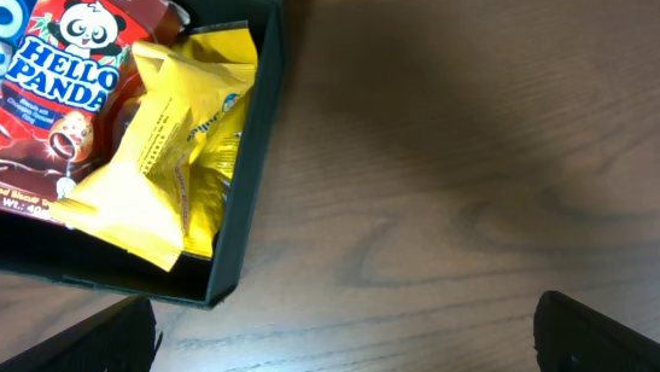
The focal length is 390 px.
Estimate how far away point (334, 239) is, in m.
0.296
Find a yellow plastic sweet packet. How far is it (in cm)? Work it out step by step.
Position in the image: (128, 205)
Endpoints: (110, 242), (193, 60)
Apparent span = √((193 - 110)² + (242 - 60)²) = 200 px
Real span ≈ 10.3 cm
Distance from the camera = focal length × real span / apparent span = 390 × 10.3 / 200 = 20.1 cm
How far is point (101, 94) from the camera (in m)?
0.208
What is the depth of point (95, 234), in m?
0.200
